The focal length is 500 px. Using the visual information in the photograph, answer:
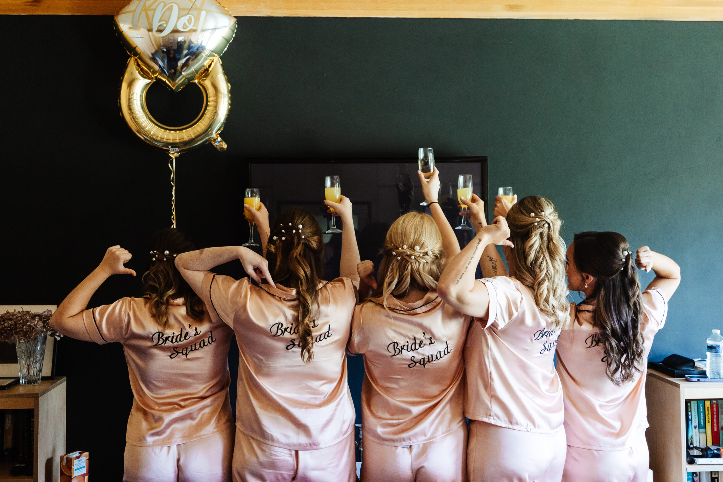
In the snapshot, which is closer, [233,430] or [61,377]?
[233,430]

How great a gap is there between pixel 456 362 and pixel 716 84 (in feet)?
8.06

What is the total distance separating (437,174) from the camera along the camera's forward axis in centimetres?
235

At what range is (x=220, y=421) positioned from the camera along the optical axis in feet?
6.39

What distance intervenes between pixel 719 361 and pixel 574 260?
121 centimetres

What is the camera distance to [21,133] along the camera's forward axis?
2809 millimetres

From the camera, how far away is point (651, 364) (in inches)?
110

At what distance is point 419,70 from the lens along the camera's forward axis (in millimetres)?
2889

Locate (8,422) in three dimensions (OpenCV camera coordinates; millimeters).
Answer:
(-1724, 885, 2450)

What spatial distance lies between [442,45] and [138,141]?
1.82 meters

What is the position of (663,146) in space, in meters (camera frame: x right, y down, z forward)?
(1.76, -0.55, 2.95)

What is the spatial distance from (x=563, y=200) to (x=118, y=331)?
2.39 metres

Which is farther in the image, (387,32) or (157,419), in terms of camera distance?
(387,32)

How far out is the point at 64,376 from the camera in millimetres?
2724

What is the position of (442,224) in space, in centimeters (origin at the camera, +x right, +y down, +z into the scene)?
(34, -7, 214)

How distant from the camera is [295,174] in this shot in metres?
2.74

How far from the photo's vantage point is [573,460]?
1974 millimetres

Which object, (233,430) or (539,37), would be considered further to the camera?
(539,37)

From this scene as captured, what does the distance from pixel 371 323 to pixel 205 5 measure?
1.76 meters

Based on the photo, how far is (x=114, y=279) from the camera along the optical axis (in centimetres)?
280

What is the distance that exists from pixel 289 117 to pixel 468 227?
4.02ft
